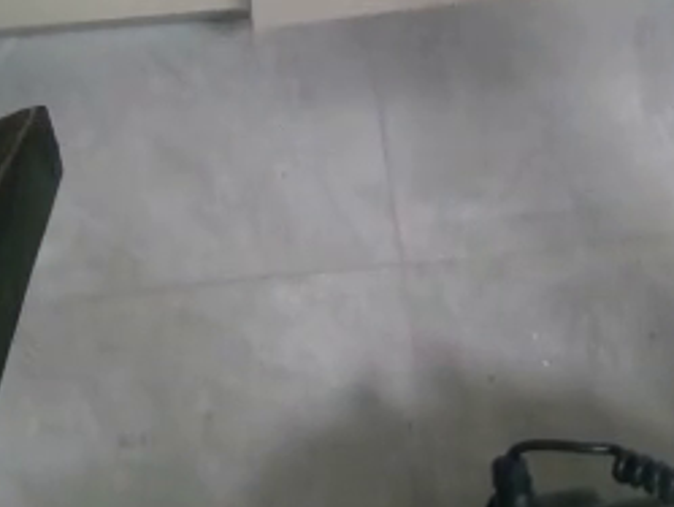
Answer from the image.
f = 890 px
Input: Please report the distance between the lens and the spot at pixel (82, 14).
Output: 72.0 cm
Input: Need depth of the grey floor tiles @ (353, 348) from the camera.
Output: 80.2 cm
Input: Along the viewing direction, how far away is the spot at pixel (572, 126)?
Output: 86.6 cm
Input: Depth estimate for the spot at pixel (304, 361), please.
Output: 79.6 cm
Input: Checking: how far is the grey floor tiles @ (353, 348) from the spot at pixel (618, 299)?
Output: 25.0 cm
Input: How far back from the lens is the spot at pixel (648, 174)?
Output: 86.0 cm
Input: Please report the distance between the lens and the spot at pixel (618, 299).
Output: 82.7 cm
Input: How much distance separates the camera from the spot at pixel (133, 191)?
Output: 81.6 cm
